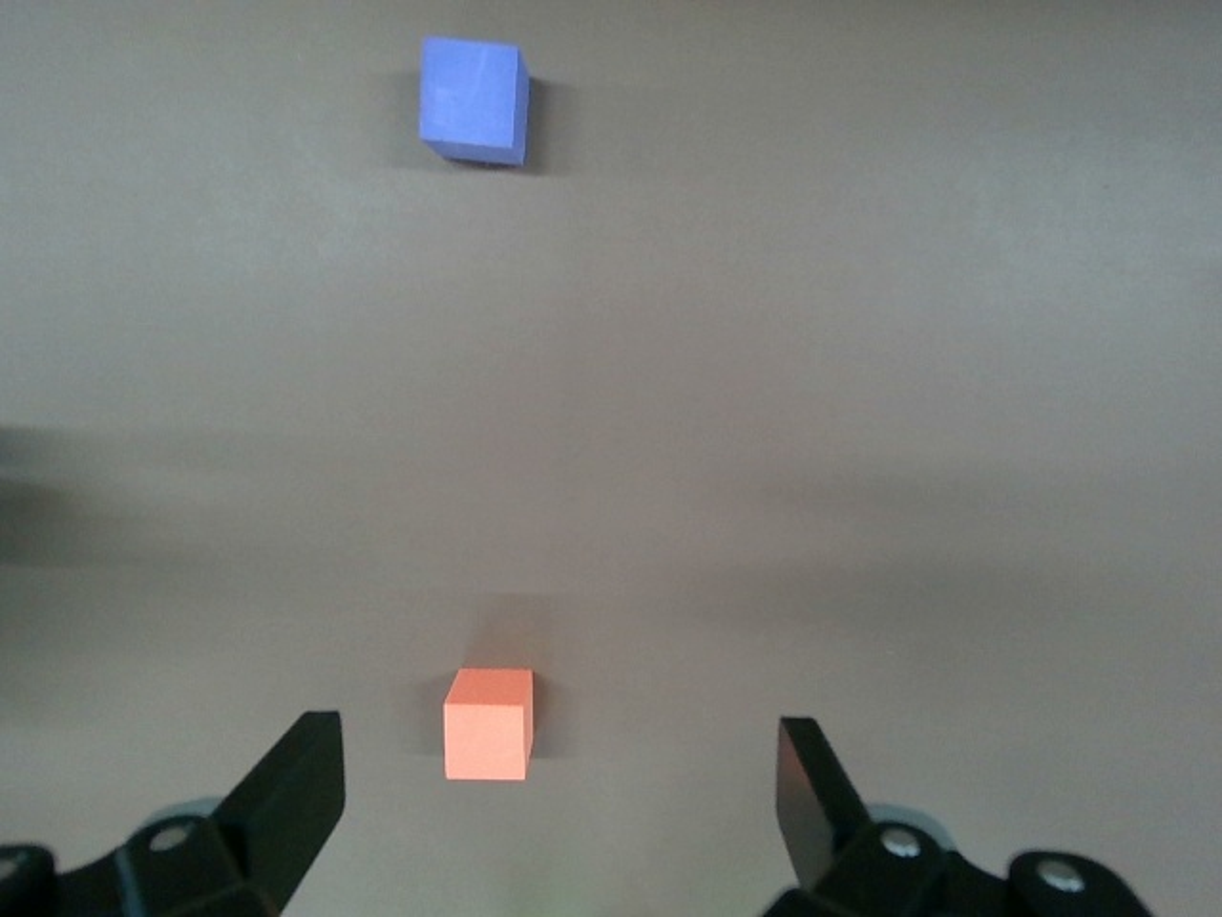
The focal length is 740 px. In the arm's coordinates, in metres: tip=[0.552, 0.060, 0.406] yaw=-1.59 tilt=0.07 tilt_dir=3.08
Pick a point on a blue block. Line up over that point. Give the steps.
Blue block: pixel (472, 81)
Spot straight below the gripper: (597, 441)
Error right in the picture ≈ -0.074 m
Error up in the picture ≈ 0.238 m
Picture right, in the arm's axes = (cos(yaw), sin(yaw)) = (cos(-1.59), sin(-1.59)) = (-0.019, -1.000)
Picture up, in the arm's axes = (-sin(yaw), cos(yaw)) = (1.000, -0.019)
Move = error right * picture right + error up * picture up = -0.074 * (-0.019, -1.000) + 0.238 * (1.000, -0.019) = (0.239, 0.069) m
New position = tip + move = (0.552, 0.060) + (0.239, 0.069) = (0.791, 0.129) m
Distance to move = sqrt(0.239^2 + 0.069^2) = 0.249 m
Lined up already (within 0.02 m)? 0.249 >= 0.02, so no
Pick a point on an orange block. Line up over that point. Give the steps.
Orange block: pixel (489, 702)
Spot straight below the gripper: (597, 441)
Error right in the picture ≈ -0.083 m
Error up in the picture ≈ -0.192 m
Picture right, in the arm's axes = (cos(yaw), sin(yaw)) = (cos(-1.59), sin(-1.59)) = (-0.019, -1.000)
Picture up, in the arm's axes = (-sin(yaw), cos(yaw)) = (1.000, -0.019)
Move = error right * picture right + error up * picture up = -0.083 * (-0.019, -1.000) + (-0.192) * (1.000, -0.019) = (-0.190, 0.087) m
New position = tip + move = (0.552, 0.060) + (-0.190, 0.087) = (0.362, 0.147) m
Distance to move = sqrt((-0.190)^2 + 0.087^2) = 0.209 m
Lined up already (within 0.02 m)? 0.209 >= 0.02, so no
